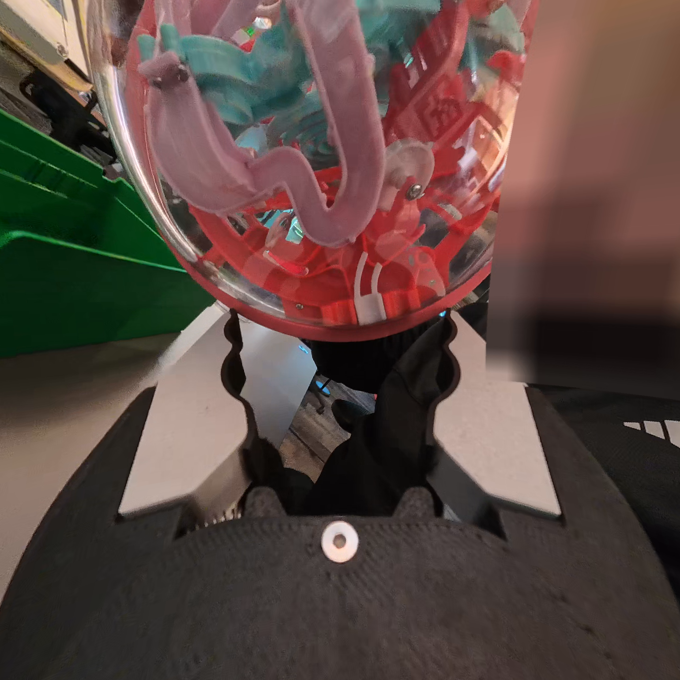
Along the viewing direction, how far away is the point at <329, 279>? Reply in plain English.
Answer:
I'd estimate 95 mm.
Is the point at <291, 431> nearer than 960 mm to the camera or not?
Answer:
no
Are the camera and the point at <186, 395> more than 120 mm apart?
Answer:
no
distance camera the point at <464, 509>
Reply in plain English.
Answer:
Its depth is about 65 mm.
Tell me the distance from the camera to the point at <166, 417>. Reply in plain English.
Answer:
Its depth is about 77 mm.
How far does the point at <283, 312> lie from the point of view of this shot? Reply in plain English.
Answer:
It's 106 mm away.
Find the real distance, not the image one, between the point at <332, 139> and the point at <283, 312>. Reply in plain English.
Answer:
The distance is about 55 mm.
